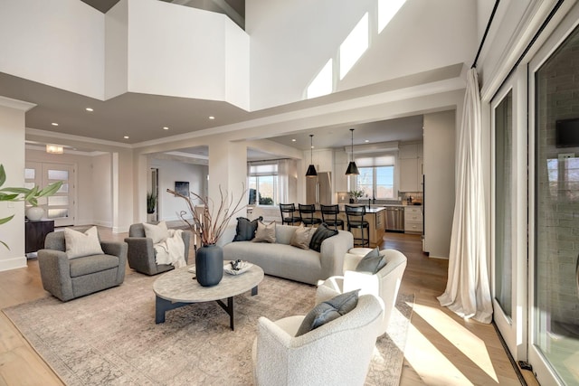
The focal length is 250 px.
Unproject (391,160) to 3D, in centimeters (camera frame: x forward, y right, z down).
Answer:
(844, 342, -110)

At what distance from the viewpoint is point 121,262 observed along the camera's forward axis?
3.54 meters

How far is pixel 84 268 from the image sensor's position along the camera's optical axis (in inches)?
124

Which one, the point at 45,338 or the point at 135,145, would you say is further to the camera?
the point at 135,145

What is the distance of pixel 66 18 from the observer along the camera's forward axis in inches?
149

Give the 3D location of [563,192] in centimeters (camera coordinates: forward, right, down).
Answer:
(161, 175, -1)

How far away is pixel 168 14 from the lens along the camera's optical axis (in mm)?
3975

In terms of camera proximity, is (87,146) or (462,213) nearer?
(462,213)

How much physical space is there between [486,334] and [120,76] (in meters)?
5.77

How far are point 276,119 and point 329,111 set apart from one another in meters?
1.18

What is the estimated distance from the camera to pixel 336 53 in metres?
3.89

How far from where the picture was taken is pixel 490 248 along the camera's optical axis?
2.75m

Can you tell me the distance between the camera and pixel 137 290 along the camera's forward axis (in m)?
3.38

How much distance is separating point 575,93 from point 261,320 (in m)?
2.25

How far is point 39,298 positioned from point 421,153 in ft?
29.9

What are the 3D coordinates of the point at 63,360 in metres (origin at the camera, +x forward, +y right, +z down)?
(2.01, -1.81, 1.34)

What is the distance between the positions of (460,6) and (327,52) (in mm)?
1732

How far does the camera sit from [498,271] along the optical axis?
2.65 meters

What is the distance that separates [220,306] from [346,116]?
11.6 ft

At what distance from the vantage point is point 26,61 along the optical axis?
3.48 meters

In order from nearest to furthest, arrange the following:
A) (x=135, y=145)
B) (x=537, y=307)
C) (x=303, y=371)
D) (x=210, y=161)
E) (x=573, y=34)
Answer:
1. (x=303, y=371)
2. (x=573, y=34)
3. (x=537, y=307)
4. (x=210, y=161)
5. (x=135, y=145)

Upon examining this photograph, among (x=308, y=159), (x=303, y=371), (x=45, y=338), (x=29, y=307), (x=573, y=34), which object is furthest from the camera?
(x=308, y=159)

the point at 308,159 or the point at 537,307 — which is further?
the point at 308,159
